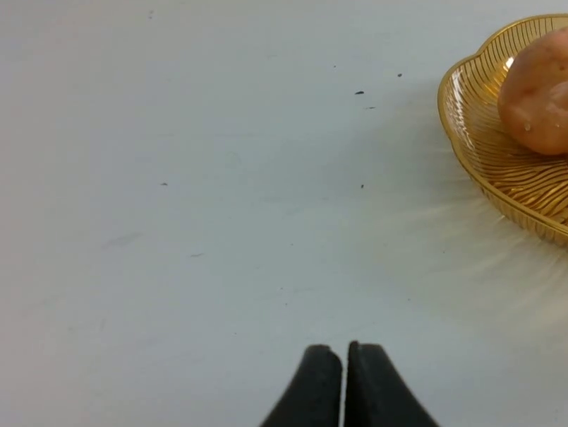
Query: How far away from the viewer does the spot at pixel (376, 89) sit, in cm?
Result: Roughly 41.9 cm
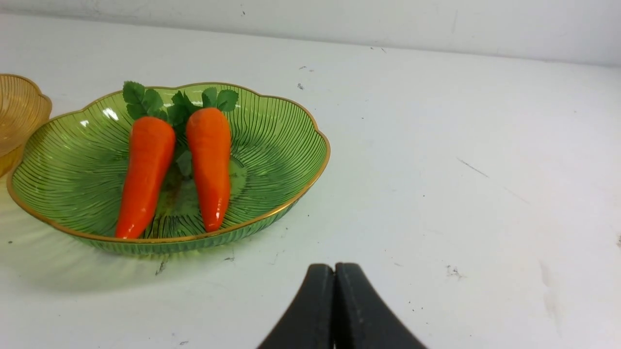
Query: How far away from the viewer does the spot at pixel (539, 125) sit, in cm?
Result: Roughly 52.6 cm
